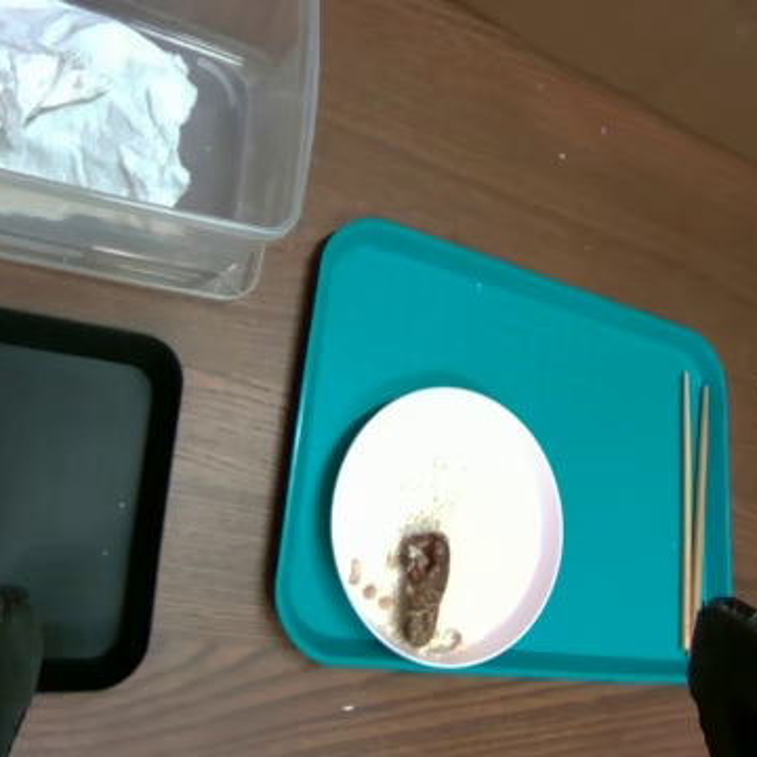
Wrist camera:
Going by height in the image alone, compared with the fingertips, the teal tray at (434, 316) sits higher.
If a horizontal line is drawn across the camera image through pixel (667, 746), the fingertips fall above it.
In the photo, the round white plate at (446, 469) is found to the right of the gripper.
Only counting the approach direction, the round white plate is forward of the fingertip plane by 33.5 cm.
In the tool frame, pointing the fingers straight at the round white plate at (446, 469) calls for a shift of 5.5 cm to the right and 19.7 cm down.
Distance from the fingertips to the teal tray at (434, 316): 42.8 cm.
